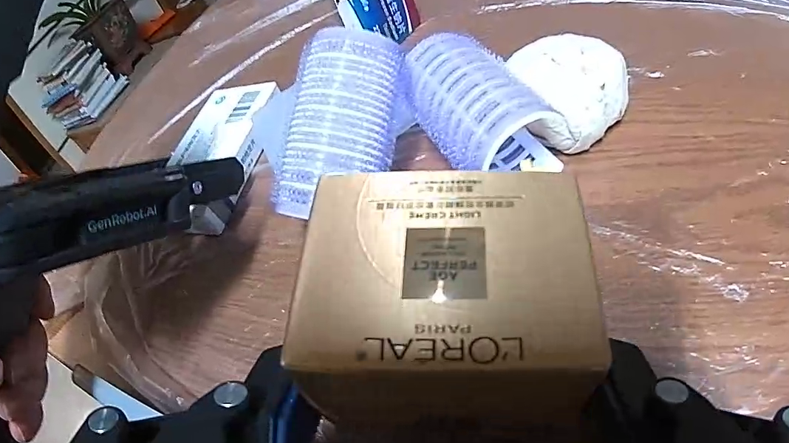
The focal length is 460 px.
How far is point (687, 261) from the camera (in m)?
0.135
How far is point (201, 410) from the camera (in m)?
0.068
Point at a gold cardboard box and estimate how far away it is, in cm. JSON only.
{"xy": [446, 294], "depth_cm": 7.8}
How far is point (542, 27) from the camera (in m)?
0.236
